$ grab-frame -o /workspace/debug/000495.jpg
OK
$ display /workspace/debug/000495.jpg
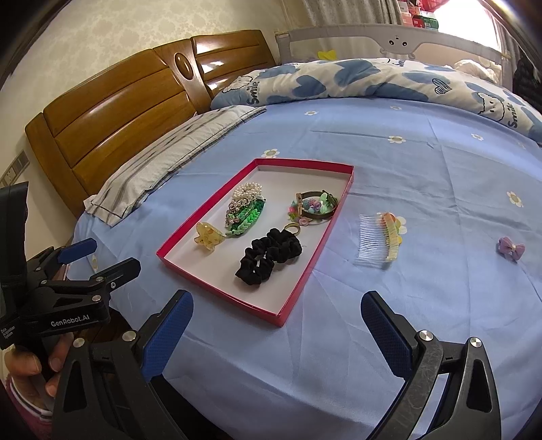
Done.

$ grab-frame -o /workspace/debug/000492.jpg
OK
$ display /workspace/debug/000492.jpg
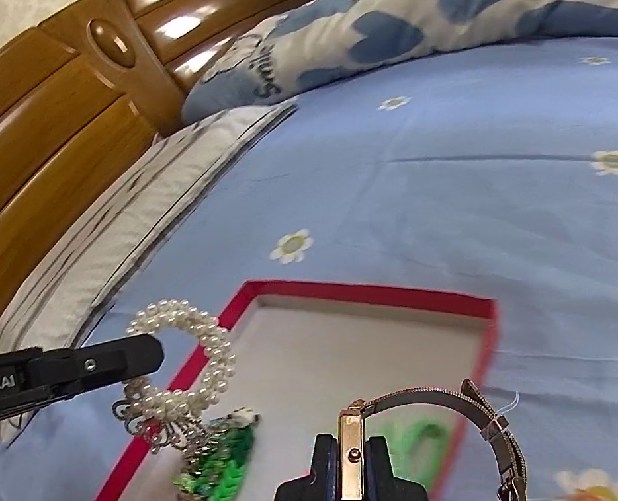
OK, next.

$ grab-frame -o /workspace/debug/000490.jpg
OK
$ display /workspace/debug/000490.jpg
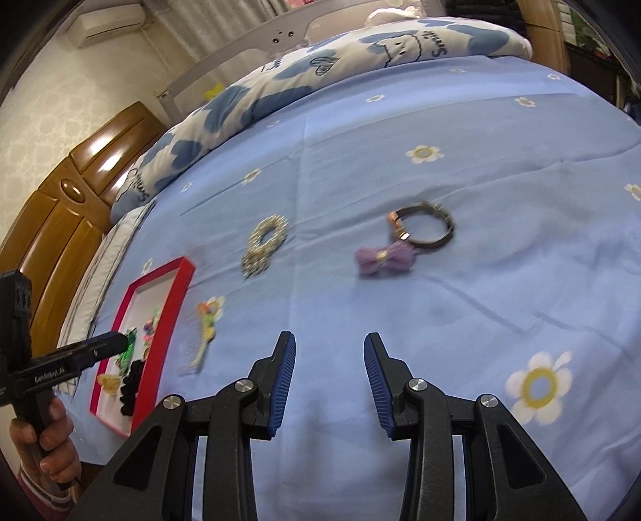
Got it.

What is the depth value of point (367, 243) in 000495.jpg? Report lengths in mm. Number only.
245
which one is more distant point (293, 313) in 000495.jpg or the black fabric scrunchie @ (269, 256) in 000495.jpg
black fabric scrunchie @ (269, 256) in 000495.jpg
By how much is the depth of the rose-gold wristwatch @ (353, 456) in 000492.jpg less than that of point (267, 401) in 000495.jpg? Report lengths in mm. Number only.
39
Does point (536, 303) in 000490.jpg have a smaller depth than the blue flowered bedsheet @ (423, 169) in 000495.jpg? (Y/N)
Y.
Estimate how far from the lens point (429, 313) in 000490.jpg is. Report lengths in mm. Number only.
172
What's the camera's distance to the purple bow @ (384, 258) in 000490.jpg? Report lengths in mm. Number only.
196
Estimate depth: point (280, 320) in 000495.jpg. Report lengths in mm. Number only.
185
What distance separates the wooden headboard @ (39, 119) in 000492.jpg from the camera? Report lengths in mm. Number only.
798
